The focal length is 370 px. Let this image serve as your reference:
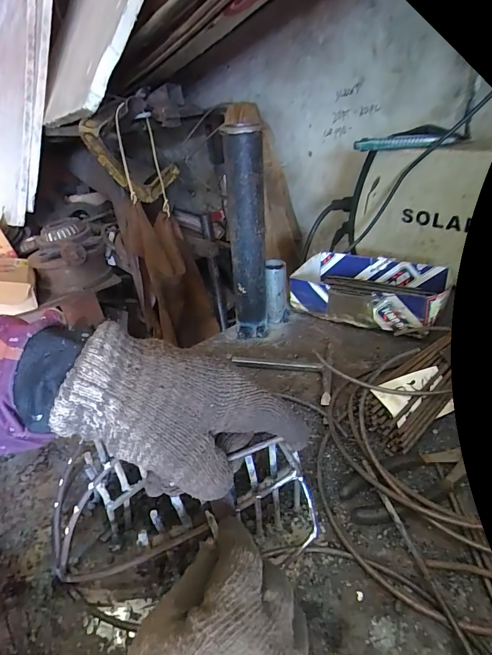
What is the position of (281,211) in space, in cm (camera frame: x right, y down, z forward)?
(10.1, -32.9, 104.3)

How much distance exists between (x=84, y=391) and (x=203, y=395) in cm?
6.5

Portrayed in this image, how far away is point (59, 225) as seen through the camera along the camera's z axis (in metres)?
1.123

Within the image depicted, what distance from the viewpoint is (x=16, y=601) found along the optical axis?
29.0 cm

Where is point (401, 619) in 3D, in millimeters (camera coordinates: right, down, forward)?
(114, 214, 271)

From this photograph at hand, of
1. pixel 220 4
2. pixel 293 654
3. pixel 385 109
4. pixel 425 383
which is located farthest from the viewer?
pixel 385 109

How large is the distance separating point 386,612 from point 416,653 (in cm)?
2.7

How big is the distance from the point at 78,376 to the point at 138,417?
0.124 feet

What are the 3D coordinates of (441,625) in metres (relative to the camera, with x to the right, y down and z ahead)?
(0.141, 0.215, 0.266)

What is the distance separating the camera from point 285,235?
1.101m

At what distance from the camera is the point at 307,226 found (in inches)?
44.73

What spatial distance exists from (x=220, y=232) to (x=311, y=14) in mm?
627

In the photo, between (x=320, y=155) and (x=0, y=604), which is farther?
(x=320, y=155)

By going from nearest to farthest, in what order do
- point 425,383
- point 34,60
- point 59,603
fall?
point 59,603 < point 425,383 < point 34,60

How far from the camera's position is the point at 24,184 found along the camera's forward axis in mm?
1238

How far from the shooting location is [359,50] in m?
0.880

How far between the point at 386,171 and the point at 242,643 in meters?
0.713

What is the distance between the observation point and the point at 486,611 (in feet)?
0.888

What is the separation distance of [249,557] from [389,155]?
67.6cm

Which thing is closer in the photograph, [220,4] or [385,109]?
[220,4]

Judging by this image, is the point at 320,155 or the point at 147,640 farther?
the point at 320,155

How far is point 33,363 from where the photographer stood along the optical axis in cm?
19.8

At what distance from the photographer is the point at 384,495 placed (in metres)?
0.329
